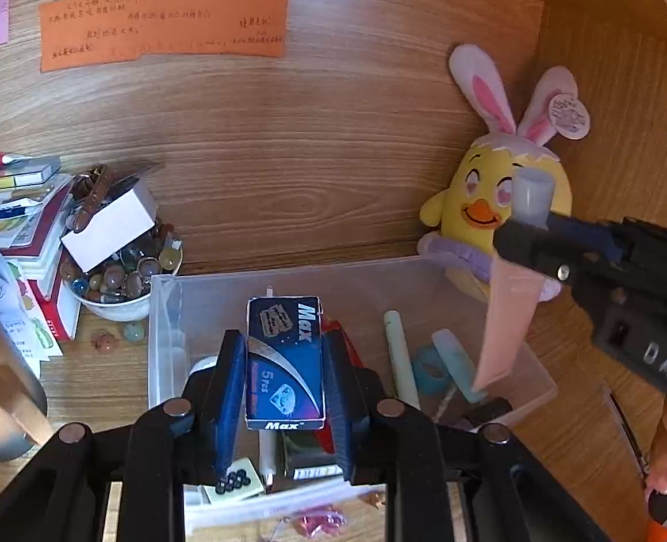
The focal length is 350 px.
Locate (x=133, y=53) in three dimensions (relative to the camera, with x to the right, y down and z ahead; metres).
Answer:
(-0.153, -0.172, 0.206)

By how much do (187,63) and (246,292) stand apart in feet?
0.630

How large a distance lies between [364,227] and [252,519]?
12.93 inches

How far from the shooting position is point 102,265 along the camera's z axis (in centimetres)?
23.7

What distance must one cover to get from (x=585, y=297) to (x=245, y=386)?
0.125 m

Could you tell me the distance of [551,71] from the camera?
0.301 m

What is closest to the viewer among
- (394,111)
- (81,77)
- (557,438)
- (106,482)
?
(106,482)

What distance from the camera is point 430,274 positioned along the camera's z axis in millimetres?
319

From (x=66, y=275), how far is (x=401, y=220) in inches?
14.54

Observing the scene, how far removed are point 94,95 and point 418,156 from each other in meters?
0.337

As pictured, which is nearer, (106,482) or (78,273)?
(106,482)

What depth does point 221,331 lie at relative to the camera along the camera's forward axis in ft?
0.903

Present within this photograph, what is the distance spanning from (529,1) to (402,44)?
0.205 meters

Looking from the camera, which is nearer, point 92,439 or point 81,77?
point 92,439

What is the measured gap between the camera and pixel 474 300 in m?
0.292

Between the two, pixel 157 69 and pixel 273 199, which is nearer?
pixel 157 69

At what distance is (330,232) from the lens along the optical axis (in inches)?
15.79

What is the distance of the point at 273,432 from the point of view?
0.648 feet

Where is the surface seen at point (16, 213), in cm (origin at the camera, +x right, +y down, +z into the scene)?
(-20.0, -3.4, 15.5)

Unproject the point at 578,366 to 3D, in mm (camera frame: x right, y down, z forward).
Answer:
(287, 112, 326)

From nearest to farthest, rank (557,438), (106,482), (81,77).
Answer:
(106,482)
(81,77)
(557,438)

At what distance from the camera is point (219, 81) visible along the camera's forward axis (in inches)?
9.97

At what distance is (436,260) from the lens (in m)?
0.310
